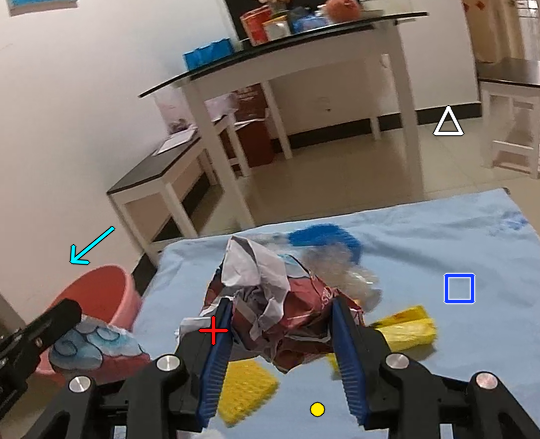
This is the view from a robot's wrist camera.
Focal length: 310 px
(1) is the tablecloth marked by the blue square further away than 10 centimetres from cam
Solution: yes
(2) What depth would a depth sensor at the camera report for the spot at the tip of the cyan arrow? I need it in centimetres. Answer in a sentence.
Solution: Seen from the camera, the spot at the tip of the cyan arrow lies at a depth of 94.2 centimetres.
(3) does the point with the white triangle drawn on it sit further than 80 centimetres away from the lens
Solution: yes
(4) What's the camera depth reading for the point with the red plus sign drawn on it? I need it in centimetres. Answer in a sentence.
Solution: The distance between the lens and the point with the red plus sign drawn on it is 9.4 centimetres.
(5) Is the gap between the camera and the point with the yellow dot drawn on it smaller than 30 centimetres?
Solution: yes
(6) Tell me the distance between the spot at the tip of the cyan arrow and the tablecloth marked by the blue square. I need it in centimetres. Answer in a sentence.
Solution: The distance of the spot at the tip of the cyan arrow from the tablecloth marked by the blue square is about 114.7 centimetres.
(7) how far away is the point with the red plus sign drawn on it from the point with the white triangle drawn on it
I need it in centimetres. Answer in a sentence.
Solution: The point with the white triangle drawn on it and the point with the red plus sign drawn on it sit about 225.3 centimetres from each other.
